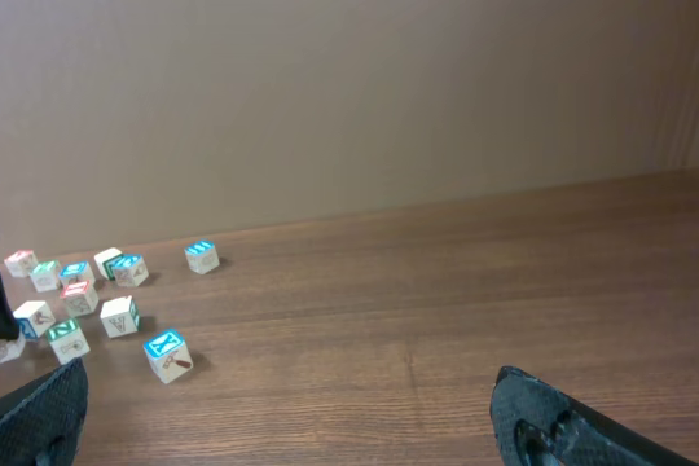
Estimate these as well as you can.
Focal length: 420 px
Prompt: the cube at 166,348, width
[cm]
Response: 3.1 centimeters

